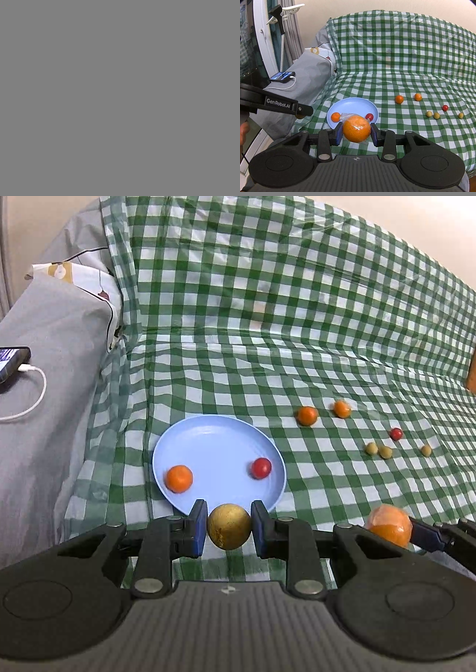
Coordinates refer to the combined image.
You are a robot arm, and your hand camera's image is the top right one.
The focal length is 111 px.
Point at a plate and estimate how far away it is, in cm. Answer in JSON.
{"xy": [355, 105], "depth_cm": 47.3}
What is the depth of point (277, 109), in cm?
9.9
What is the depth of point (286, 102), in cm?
11.3
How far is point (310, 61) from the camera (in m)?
0.541
